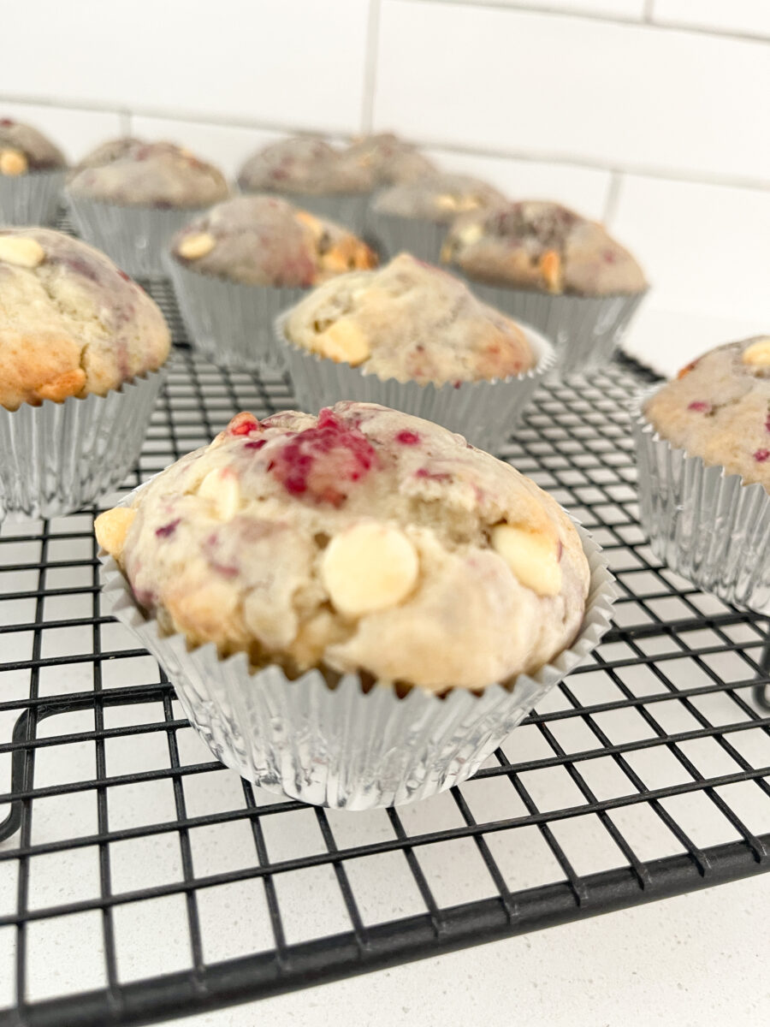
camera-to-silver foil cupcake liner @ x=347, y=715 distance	162 mm
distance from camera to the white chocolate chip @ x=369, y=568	161 mm
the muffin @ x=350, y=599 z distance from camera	161 mm
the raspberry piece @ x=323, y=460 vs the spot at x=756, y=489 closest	the raspberry piece @ x=323, y=460
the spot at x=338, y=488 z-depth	171 mm
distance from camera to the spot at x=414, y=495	174 mm
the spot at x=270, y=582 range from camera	163 mm
